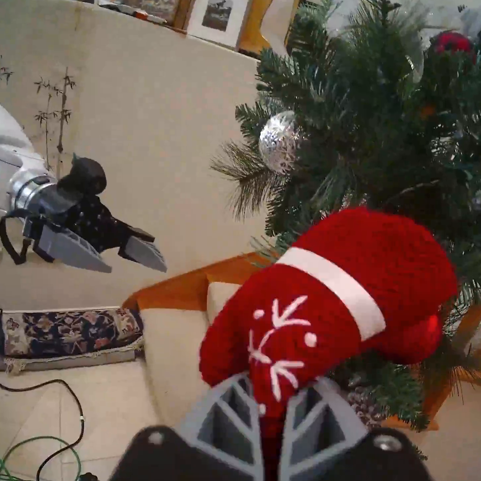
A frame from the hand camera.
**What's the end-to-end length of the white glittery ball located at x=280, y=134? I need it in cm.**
6.9

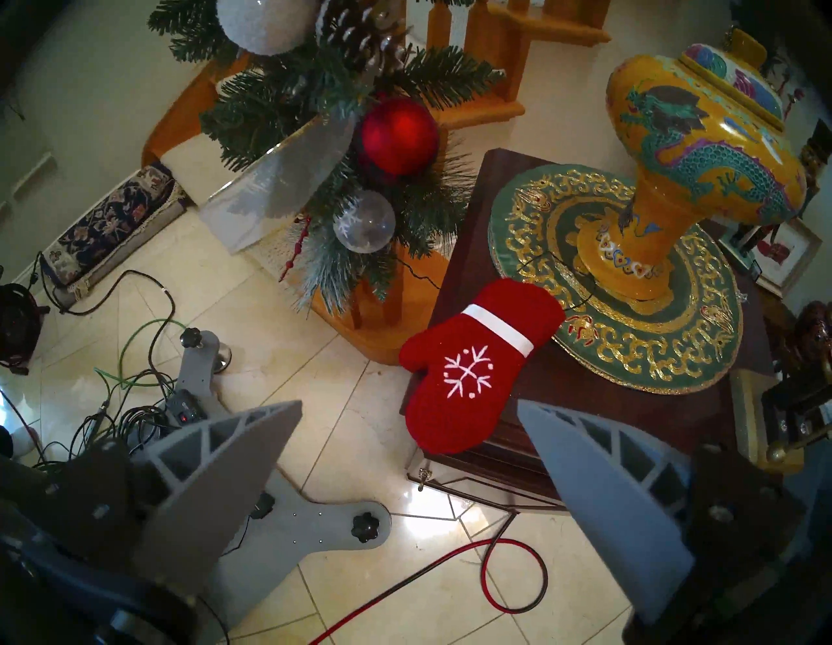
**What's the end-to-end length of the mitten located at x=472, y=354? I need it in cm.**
12.2

